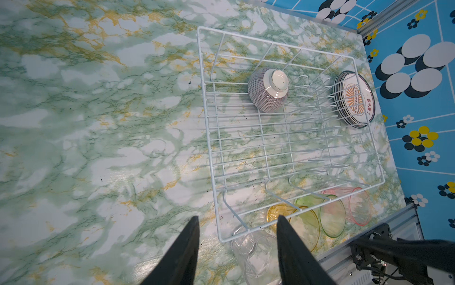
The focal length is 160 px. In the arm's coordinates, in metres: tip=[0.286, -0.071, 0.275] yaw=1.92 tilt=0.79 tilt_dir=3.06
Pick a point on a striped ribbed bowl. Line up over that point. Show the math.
Striped ribbed bowl: pixel (267, 103)
Going straight down, the gripper lands at: (185, 188)
Error right in the image ≈ 0.168 m
Error up in the image ≈ 0.179 m
Image right, in the arm's axes = (cos(yaw), sin(yaw)) = (cos(1.92), sin(1.92)) = (-0.342, 0.940)
Image up, in the arm's axes = (-sin(yaw), cos(yaw)) = (-0.940, -0.342)
Move = error right * image right + error up * image up = 0.168 * (-0.342, 0.940) + 0.179 * (-0.940, -0.342) = (-0.226, 0.097) m
New position = tip + move = (0.286, -0.071) + (-0.226, 0.097) = (0.060, 0.026) m
Distance to move = sqrt((-0.226)^2 + 0.097^2) = 0.246 m
Lined up already (within 0.02 m)? 0.246 >= 0.02, so no
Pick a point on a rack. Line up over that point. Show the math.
Rack: pixel (286, 154)
Going straight down, the gripper lands at: (185, 188)
Error right in the image ≈ 0.266 m
Error up in the image ≈ 0.075 m
Image right, in the arm's axes = (cos(yaw), sin(yaw)) = (cos(1.92), sin(1.92)) = (-0.342, 0.940)
Image up, in the arm's axes = (-sin(yaw), cos(yaw)) = (-0.940, -0.342)
Move = error right * image right + error up * image up = 0.266 * (-0.342, 0.940) + 0.075 * (-0.940, -0.342) = (-0.161, 0.224) m
New position = tip + move = (0.286, -0.071) + (-0.161, 0.224) = (0.125, 0.153) m
Distance to move = sqrt((-0.161)^2 + 0.224^2) = 0.276 m
Lined up already (within 0.02 m)? 0.276 >= 0.02, so no
